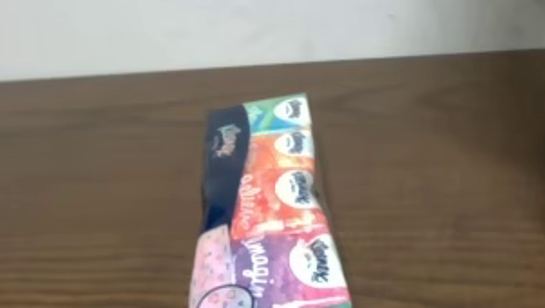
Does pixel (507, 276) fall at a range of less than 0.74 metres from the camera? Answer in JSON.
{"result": true}
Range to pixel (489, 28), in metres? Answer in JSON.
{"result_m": 0.578}
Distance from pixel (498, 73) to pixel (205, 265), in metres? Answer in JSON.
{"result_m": 0.383}
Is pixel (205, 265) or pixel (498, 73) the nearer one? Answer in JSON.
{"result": "pixel (205, 265)"}
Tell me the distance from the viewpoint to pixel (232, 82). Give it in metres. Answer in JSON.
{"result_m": 0.604}
